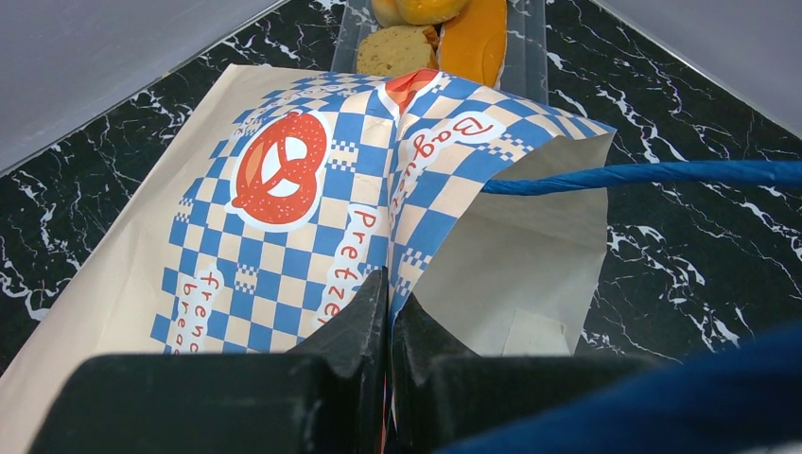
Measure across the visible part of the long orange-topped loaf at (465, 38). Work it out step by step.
Physical size: about 7.0 cm
Endpoints: (440, 35), (505, 44)
Apparent size = sqrt((505 - 440)^2 + (44 - 35)^2) = 66 px
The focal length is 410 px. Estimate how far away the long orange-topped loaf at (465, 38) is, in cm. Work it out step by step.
Distance = focal length * physical size / apparent size = 410 * 7.0 / 66 = 43.5 cm
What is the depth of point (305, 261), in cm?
15.9
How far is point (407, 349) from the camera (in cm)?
8.1
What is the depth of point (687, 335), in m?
0.371
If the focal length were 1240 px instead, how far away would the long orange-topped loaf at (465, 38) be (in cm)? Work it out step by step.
Distance = focal length * physical size / apparent size = 1240 * 7.0 / 66 = 131.5 cm
